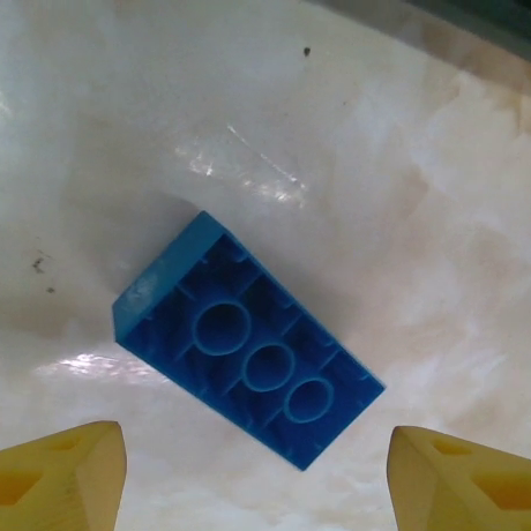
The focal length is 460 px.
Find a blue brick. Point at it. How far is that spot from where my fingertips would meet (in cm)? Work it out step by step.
Where the fingertips would meet: pixel (257, 446), depth ≈ 9.4 cm
Blue brick: pixel (206, 314), depth ≈ 10.0 cm
Forward = object depth - fingertip depth = 10.0 - 9.4 = 0.6 cm
Right of the fingertips ≈ -1.1 cm
Down from the fingertips ≈ -2.7 cm
Straight-line distance = sqrt(forward^2 + right^2 + down^2) = sqrt(0.6^2 + (-1.1)^2 + (-2.7)^2) = 3.0 cm
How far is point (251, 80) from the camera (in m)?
0.10
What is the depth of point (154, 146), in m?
0.10
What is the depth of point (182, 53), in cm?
9.8
